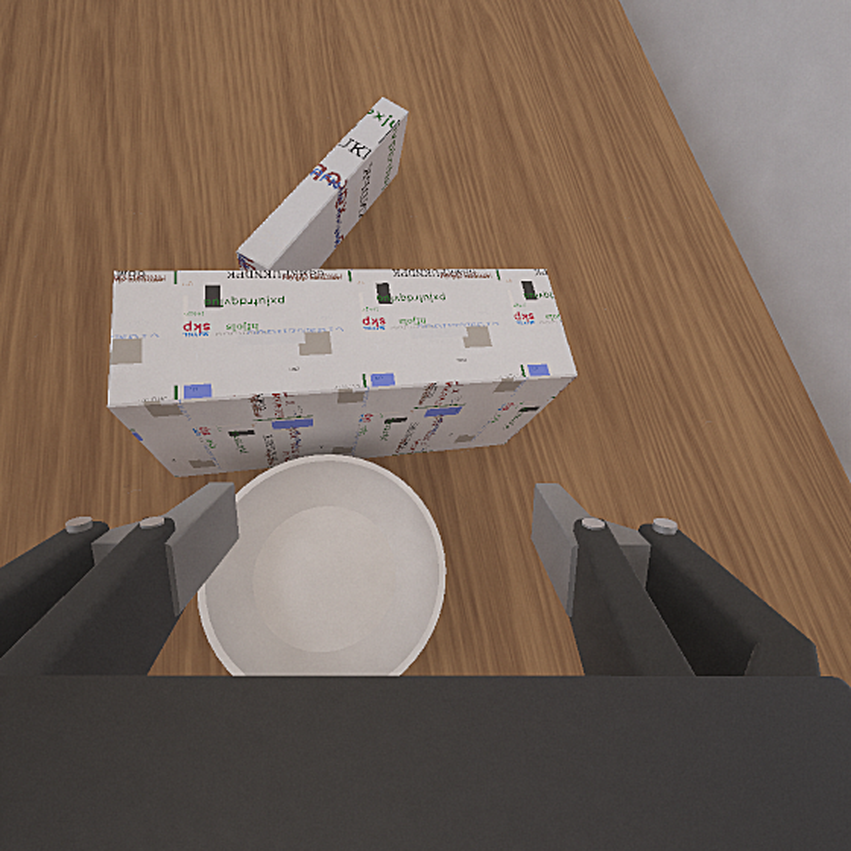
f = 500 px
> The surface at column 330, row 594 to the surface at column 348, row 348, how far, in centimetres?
about 11 cm
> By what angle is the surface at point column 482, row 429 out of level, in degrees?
about 90 deg
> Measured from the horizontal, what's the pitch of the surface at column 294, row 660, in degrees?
about 49 deg
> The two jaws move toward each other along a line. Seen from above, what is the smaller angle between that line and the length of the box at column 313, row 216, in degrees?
about 62 deg
